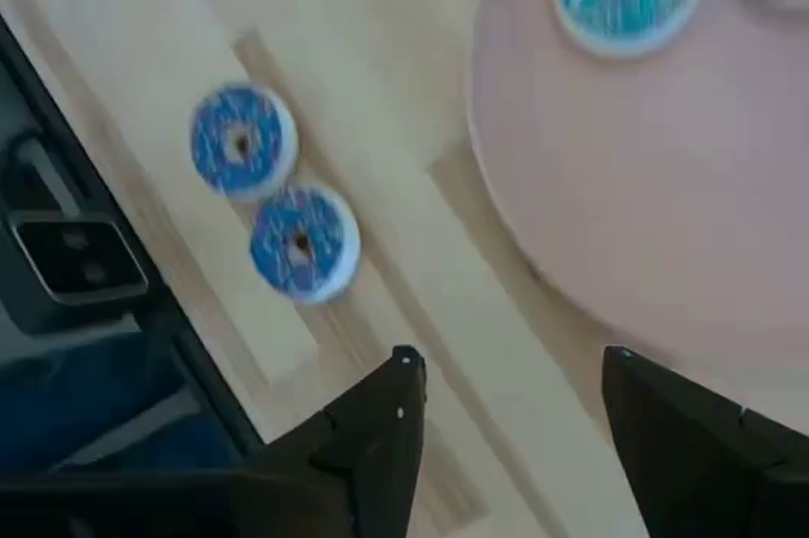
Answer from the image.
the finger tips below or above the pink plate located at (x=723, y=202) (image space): below
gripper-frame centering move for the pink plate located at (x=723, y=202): right by 3.1 inches and up by 0.8 inches
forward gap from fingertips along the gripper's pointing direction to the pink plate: 3.0 inches
